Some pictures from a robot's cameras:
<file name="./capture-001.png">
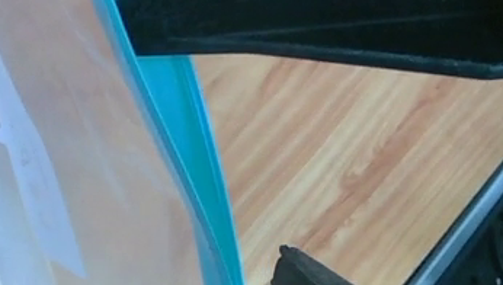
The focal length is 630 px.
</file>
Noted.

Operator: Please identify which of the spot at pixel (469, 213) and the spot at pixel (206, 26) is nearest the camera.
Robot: the spot at pixel (206, 26)
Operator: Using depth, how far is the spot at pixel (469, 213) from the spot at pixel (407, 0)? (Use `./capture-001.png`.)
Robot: ~38.9 cm
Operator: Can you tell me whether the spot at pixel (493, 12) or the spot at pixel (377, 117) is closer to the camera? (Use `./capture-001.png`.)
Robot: the spot at pixel (493, 12)
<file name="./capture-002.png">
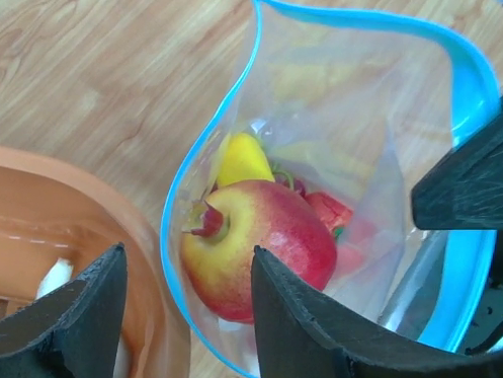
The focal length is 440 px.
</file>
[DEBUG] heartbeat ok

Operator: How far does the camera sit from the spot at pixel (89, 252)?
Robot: ~30.6 cm
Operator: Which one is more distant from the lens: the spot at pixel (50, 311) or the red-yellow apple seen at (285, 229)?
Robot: the red-yellow apple seen at (285, 229)
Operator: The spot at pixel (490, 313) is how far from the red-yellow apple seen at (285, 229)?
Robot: ~28.4 cm
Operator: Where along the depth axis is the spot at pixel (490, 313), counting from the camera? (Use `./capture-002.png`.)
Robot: ~38.9 cm
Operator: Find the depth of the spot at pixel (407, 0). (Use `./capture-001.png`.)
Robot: ~12.8 cm
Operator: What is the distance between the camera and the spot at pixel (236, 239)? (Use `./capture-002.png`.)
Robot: ~19.1 cm
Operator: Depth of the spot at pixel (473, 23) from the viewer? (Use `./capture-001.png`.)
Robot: ~12.8 cm
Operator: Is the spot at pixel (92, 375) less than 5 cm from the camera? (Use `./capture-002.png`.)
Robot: no
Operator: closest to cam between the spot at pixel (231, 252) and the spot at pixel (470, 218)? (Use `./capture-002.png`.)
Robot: the spot at pixel (470, 218)
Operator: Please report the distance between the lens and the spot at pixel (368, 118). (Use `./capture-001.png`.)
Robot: ~47.3 cm
